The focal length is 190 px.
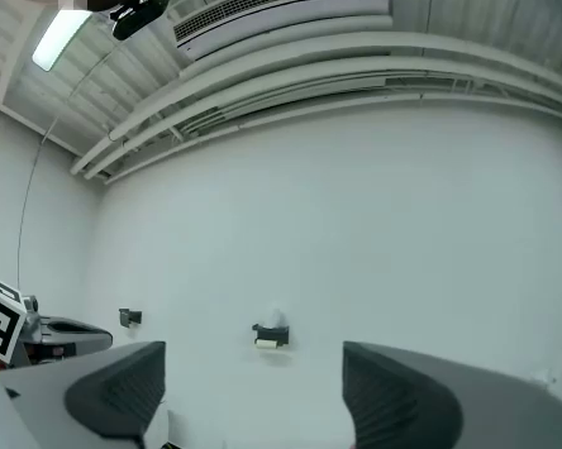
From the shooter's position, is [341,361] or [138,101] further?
[138,101]

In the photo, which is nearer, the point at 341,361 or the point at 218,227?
the point at 341,361

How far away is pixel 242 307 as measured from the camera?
0.973 m

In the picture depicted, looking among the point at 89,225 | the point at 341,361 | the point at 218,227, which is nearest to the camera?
the point at 341,361

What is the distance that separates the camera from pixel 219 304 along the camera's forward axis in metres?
1.013

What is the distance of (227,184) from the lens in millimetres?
1322

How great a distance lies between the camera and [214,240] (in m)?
1.178

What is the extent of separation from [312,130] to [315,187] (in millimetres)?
468

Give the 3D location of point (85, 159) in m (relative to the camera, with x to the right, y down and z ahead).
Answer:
(-2.088, -0.810, 1.434)

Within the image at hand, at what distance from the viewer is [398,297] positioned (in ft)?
2.675

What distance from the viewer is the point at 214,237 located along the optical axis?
3.896 feet

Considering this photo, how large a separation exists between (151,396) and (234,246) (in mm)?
1101

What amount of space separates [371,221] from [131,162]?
8.692 feet

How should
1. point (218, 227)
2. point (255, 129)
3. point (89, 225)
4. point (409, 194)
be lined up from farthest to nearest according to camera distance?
point (89, 225)
point (255, 129)
point (218, 227)
point (409, 194)

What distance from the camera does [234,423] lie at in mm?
716

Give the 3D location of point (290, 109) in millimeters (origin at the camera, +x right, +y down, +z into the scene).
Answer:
(86, -829, 1310)

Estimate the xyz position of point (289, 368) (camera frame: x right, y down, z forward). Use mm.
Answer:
(64, 714, 799)

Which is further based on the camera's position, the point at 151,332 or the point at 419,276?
the point at 151,332

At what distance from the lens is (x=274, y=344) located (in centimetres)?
78.2

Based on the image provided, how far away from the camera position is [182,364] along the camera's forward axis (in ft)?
2.995

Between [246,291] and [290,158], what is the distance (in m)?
0.882

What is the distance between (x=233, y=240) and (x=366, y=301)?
808 millimetres

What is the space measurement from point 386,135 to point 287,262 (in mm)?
1013
